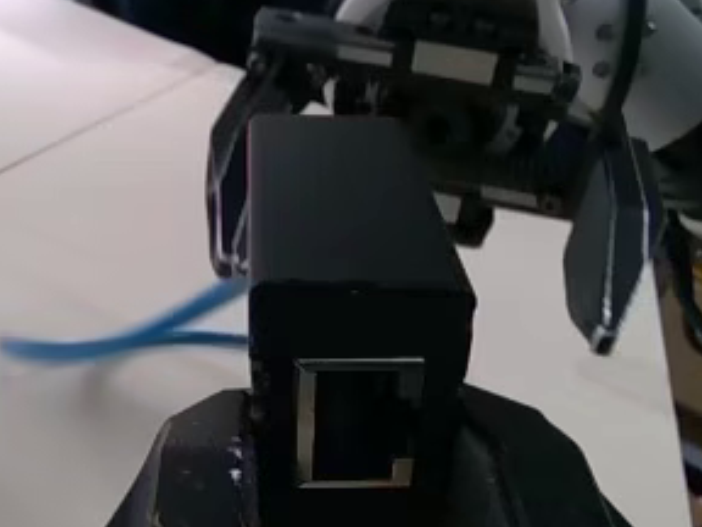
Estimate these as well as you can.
| camera depth of the spot at pixel (205, 333) | 39.6 cm |
| the spot at pixel (420, 203) distance from viewpoint | 9.9 cm |
| the spot at pixel (86, 440) or the spot at pixel (435, 442) farther away | The spot at pixel (86, 440) |
| straight-line distance the spot at pixel (593, 62) to the spot at pixel (305, 303) | 21.8 cm |
| straight-line distance the spot at pixel (86, 440) to the spot at pixel (205, 333) | 9.1 cm |
| distance the spot at pixel (420, 203) to the spot at pixel (435, 442) | 2.5 cm |
| foreground pick, the spot at pixel (305, 303) vs the spot at pixel (593, 62) | The spot at pixel (305, 303) |
